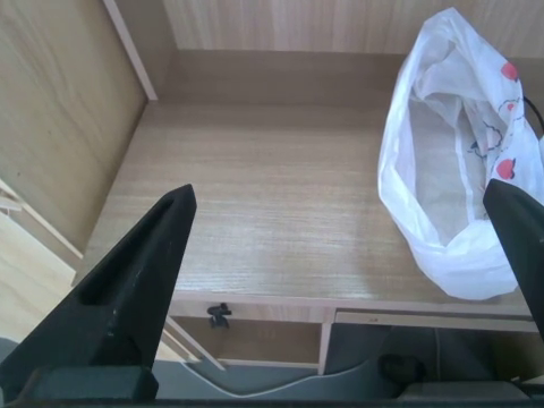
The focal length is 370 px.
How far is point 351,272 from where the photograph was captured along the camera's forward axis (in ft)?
1.264

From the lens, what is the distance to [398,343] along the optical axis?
0.924 m

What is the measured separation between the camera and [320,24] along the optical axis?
563mm

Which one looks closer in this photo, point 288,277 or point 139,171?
point 288,277

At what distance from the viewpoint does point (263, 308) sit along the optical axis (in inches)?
17.93

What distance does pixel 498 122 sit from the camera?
438 millimetres

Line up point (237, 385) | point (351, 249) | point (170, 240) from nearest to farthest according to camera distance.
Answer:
point (170, 240)
point (351, 249)
point (237, 385)

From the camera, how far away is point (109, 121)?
48.6 cm

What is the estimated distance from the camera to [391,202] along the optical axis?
0.323 metres

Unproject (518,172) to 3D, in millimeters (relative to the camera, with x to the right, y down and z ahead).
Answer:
(280, -35, 407)

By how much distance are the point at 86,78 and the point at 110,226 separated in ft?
0.545

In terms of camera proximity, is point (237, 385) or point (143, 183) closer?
point (143, 183)

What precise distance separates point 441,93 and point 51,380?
0.532 meters

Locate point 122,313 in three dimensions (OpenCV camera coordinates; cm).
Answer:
(-3.1, 2.3, 8.1)

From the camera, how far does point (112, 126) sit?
0.491 m

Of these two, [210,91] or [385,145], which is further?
[210,91]

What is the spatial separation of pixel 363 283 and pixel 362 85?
0.316 m

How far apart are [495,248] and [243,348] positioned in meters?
0.673

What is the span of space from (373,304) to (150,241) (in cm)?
31.5

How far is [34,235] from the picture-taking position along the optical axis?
395 mm

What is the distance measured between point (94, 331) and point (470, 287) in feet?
1.125

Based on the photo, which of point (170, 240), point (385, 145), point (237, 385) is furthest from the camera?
point (237, 385)

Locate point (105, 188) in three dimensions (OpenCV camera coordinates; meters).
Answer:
(-0.206, -0.018, 0.487)
